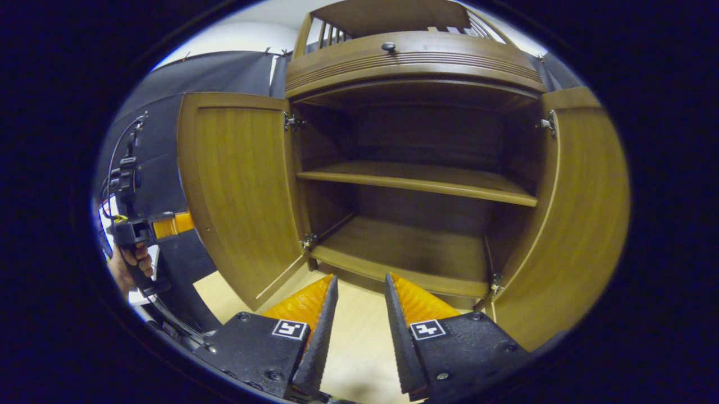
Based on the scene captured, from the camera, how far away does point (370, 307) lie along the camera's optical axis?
0.42 metres

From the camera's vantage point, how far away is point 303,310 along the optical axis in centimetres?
8.6

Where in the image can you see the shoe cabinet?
[415, 56]

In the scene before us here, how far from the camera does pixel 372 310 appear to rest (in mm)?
410

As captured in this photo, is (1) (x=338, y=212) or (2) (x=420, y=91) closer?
(2) (x=420, y=91)

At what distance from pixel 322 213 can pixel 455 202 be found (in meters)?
0.46

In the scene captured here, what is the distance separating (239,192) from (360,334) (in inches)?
18.26

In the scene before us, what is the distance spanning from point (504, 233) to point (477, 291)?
18.3cm

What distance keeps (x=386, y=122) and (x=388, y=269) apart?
514mm

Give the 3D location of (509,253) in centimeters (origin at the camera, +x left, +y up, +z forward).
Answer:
(-32.9, -12.0, 28.3)

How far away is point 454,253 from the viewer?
0.50m

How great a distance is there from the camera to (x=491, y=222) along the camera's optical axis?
51.9 cm

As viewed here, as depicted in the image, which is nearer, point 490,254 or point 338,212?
point 490,254

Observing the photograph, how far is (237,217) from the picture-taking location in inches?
11.86

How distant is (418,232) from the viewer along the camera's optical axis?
0.64 meters

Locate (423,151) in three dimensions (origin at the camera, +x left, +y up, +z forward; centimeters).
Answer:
(-20.1, 19.7, 52.6)

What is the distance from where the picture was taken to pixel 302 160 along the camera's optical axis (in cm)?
43.2

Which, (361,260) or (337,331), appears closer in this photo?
(337,331)
